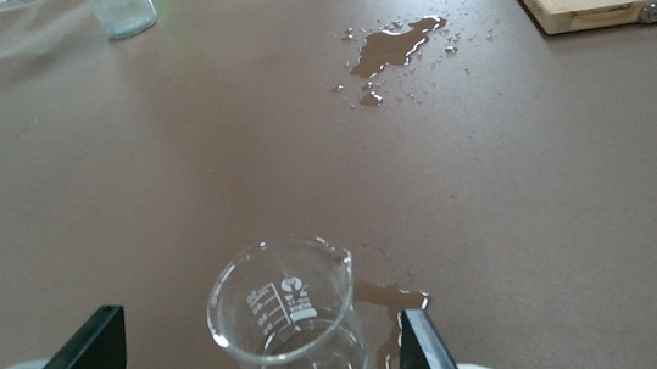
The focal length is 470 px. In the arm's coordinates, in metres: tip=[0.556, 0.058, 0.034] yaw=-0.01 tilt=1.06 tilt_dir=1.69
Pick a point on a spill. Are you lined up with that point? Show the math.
Spill: pixel (388, 296)
Going straight down, the gripper lands at: (286, 357)
Offset right in the image ≈ 0.042 m
Offset up in the image ≈ 0.032 m
Image right, in the arm's axes = (cos(yaw), sin(yaw)) = (cos(-0.01), sin(-0.01)) = (1.000, -0.010)
Image up, in the arm's axes = (-sin(yaw), cos(yaw)) = (0.010, 1.000)
Move = offset right * image right + offset up * image up = 0.042 * (1.000, -0.010) + 0.032 * (0.010, 1.000) = (0.042, 0.032) m
Target = tip + move = (0.556, 0.058) + (0.042, 0.032) = (0.598, 0.090) m
Length of the move = sqrt(0.042^2 + 0.032^2) = 0.053 m
Lined up (within 0.02 m)? 0.053 >= 0.02, so no
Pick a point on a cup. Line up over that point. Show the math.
Cup: pixel (283, 316)
Going straight down, the gripper lands at: (286, 357)
Offset right in the image ≈ -0.002 m
Offset up in the image ≈ 0.020 m
Image right, in the arm's axes = (cos(yaw), sin(yaw)) = (cos(-0.01), sin(-0.01)) = (1.000, -0.010)
Image up, in the arm's axes = (-sin(yaw), cos(yaw)) = (0.010, 1.000)
Move = offset right * image right + offset up * image up = -0.002 * (1.000, -0.010) + 0.020 * (0.010, 1.000) = (-0.002, 0.020) m
Target = tip + move = (0.556, 0.058) + (-0.002, 0.020) = (0.554, 0.078) m
Length of the move = sqrt((-0.002)^2 + 0.020^2) = 0.02010 m
Lined up before moving (within 0.02 m)? 0.02010 >= 0.02, so no
